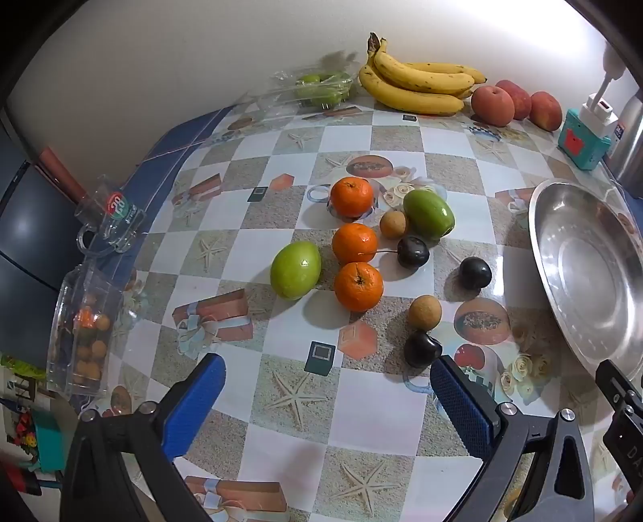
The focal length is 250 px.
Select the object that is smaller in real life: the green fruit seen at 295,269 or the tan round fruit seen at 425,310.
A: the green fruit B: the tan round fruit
B
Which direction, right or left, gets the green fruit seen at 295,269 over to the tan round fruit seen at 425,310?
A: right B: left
A
